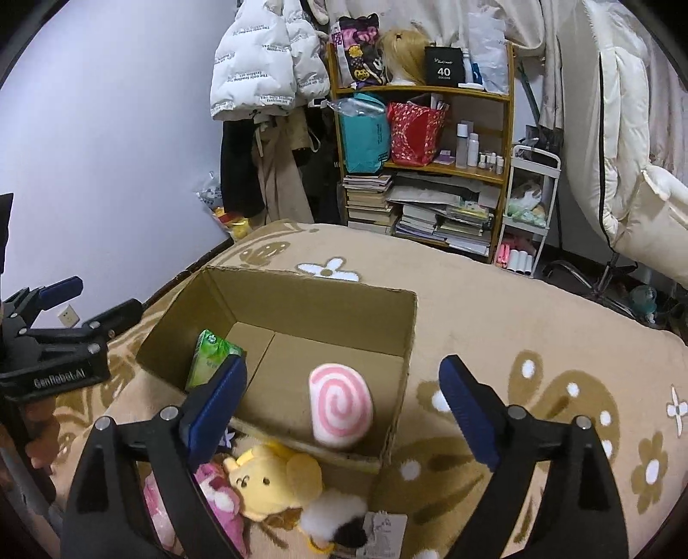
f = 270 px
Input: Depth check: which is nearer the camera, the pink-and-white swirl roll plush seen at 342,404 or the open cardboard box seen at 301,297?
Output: the pink-and-white swirl roll plush
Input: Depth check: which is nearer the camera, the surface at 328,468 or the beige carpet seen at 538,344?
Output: the surface at 328,468
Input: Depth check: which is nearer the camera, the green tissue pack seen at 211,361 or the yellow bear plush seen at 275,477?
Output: the yellow bear plush
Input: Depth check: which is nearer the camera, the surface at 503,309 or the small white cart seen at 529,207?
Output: the surface at 503,309
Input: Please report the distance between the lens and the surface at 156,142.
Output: ~0.82 m
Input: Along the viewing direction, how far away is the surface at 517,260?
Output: ~0.94 m
